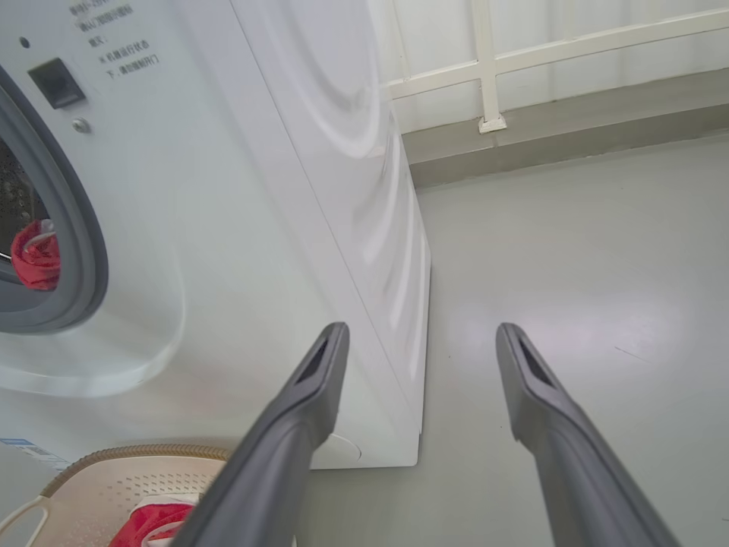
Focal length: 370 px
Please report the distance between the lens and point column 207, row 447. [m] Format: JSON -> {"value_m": 0.413}
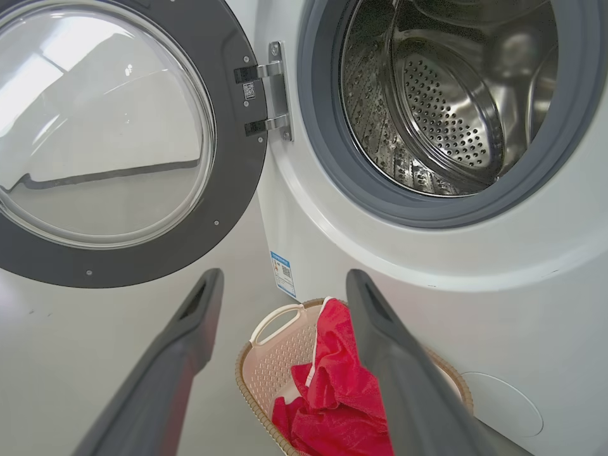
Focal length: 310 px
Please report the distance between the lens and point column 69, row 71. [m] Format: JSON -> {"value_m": 0.334}
